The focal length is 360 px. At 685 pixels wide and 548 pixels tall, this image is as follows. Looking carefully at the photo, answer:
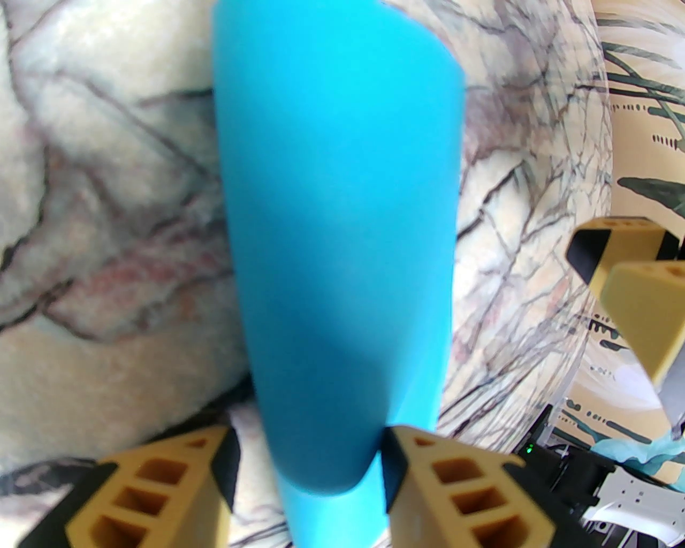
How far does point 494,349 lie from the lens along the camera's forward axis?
179 millimetres

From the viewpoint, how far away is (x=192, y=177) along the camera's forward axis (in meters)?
0.069

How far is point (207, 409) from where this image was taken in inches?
3.35

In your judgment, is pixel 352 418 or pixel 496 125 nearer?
pixel 352 418

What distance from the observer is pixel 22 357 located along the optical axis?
0.179 ft

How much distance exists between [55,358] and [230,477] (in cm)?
5.7

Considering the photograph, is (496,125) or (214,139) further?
(496,125)

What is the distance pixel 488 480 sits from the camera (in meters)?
0.056

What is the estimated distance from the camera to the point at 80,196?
0.057 metres

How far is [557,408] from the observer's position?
49.0cm

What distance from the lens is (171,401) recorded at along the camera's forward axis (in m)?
0.078

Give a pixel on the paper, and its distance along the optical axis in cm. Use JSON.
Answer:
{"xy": [342, 240], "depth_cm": 5.6}

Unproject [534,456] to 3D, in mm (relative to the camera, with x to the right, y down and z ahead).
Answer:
(284, 243, 325)

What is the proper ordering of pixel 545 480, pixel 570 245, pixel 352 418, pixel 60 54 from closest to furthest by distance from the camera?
pixel 60 54, pixel 352 418, pixel 570 245, pixel 545 480

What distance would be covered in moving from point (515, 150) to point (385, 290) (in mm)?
131

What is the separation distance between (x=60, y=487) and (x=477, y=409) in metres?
0.221

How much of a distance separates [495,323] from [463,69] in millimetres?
127

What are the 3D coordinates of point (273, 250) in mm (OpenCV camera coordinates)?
(-6, -2, 57)
